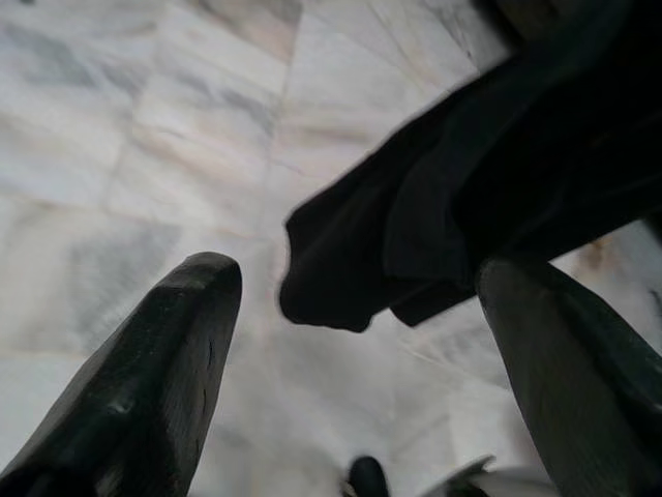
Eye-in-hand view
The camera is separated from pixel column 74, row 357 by 61.6 centimeters.
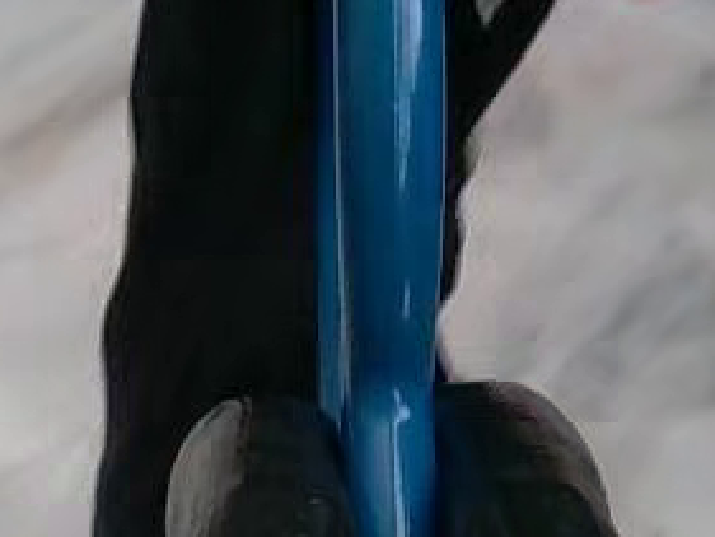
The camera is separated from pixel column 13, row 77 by 99.1 centimeters.
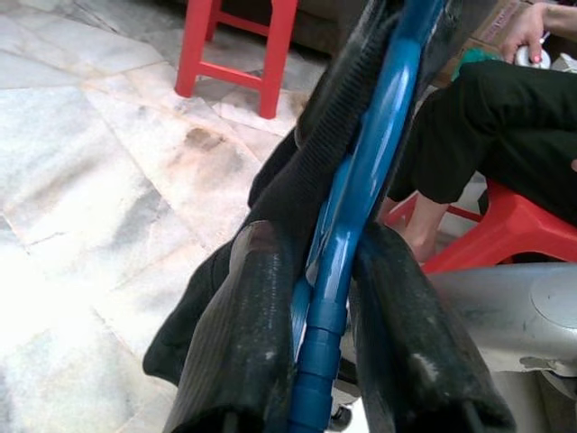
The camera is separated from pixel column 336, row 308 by 8.4 centimeters.
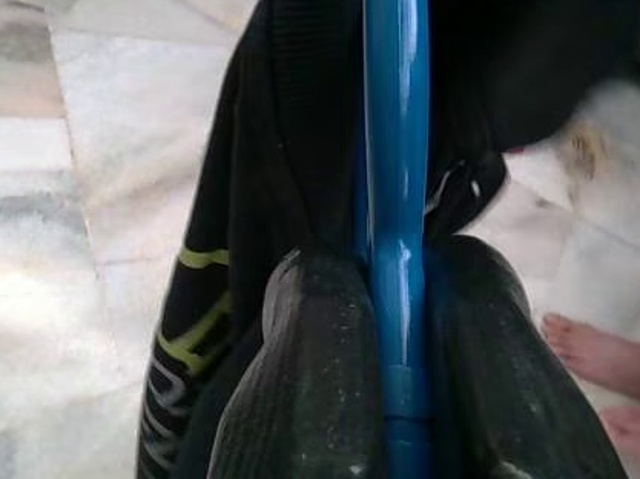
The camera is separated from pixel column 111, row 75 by 110.0 centimeters.
